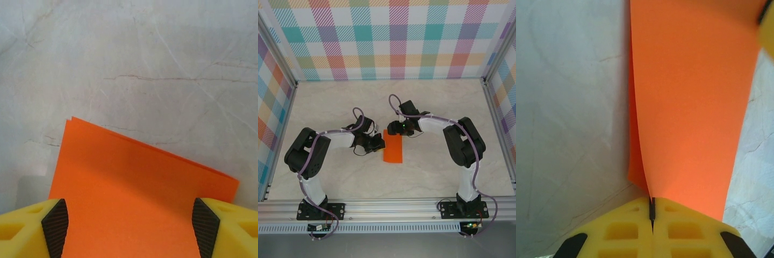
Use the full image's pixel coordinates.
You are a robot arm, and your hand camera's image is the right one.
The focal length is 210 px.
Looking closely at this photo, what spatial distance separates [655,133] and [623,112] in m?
0.021

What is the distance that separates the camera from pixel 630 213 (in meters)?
0.075

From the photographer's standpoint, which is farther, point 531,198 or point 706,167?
point 706,167

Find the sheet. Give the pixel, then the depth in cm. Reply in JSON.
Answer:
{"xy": [689, 107], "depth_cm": 10.3}

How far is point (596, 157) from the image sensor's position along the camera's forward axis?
0.076 meters

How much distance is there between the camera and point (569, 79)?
0.062 meters

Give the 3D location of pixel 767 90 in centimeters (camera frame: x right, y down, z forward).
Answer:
(9.3, -3.0, 15.6)

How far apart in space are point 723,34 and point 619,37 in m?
0.061

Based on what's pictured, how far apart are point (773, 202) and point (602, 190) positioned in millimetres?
288

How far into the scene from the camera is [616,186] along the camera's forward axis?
8.6 centimetres

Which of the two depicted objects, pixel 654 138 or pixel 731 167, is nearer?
pixel 654 138

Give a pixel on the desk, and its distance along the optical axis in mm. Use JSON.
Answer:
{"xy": [546, 107], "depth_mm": 61}

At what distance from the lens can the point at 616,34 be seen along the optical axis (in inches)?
2.65

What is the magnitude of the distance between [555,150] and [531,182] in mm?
12

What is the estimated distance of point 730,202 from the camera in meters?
0.175

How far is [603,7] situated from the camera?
6.2 cm

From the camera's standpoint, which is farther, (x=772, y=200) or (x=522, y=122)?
(x=772, y=200)

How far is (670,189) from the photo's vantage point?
11.1cm

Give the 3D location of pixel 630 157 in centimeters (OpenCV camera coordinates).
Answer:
(-0.6, 1.2, 8.7)
